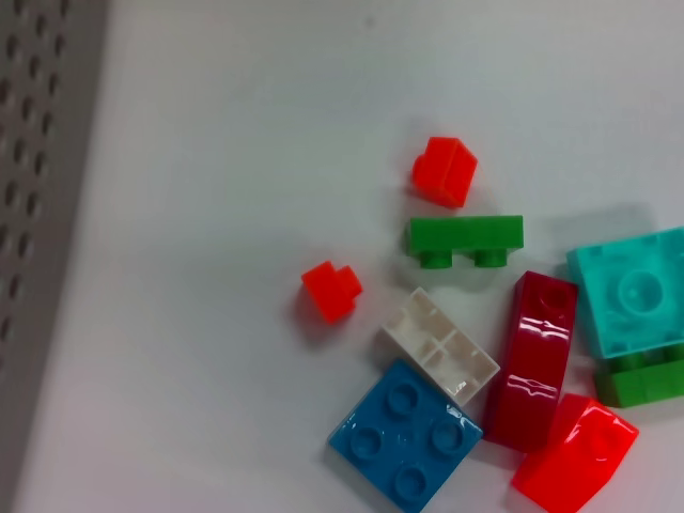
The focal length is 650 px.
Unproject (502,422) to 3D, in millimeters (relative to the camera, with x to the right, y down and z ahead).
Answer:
(46, 45, 180)

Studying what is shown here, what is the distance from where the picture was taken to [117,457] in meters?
0.189

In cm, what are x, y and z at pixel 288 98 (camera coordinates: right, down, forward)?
(-1.5, -5.0, 20.3)

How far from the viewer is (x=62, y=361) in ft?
0.630

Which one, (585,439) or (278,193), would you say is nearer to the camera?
(585,439)

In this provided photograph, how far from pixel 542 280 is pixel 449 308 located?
0.028 m

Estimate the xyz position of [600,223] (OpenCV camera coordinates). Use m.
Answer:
(0.080, -0.011, 0.197)

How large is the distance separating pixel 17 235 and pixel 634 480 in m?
0.177

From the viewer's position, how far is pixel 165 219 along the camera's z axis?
0.649ft

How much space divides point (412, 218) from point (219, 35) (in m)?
0.086

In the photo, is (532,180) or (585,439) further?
(532,180)

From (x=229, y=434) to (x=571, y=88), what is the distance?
5.79 inches

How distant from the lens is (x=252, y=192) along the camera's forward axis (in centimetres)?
19.9

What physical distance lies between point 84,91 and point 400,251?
10.0 centimetres

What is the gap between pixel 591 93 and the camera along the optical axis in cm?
20.2

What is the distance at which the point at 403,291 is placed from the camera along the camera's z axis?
0.639ft

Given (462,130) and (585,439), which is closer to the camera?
(585,439)

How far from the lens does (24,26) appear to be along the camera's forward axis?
146 millimetres

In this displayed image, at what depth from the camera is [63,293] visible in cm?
18.9

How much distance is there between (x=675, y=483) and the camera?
0.615 ft

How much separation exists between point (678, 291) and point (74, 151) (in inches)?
6.75
